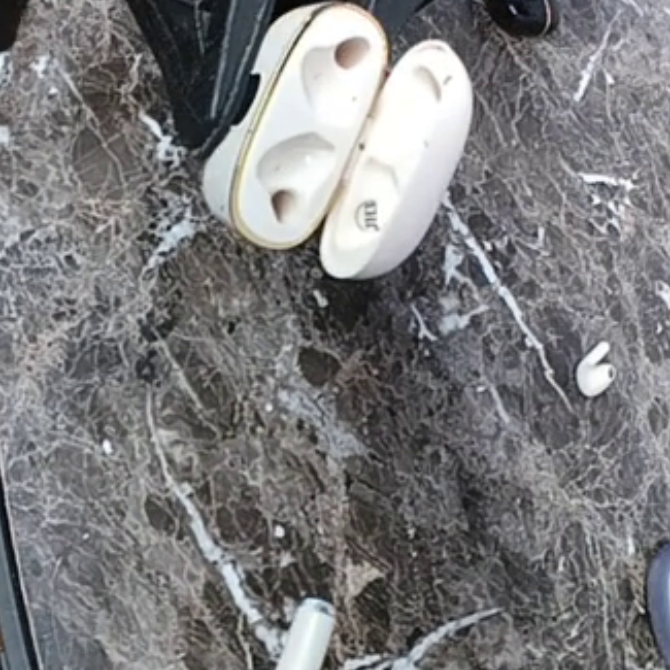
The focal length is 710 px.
**Question:** Would a ruler show the white charging case @ 277,170 as wider than 10 millimetres?
Options: Yes | No
**Answer:** Yes

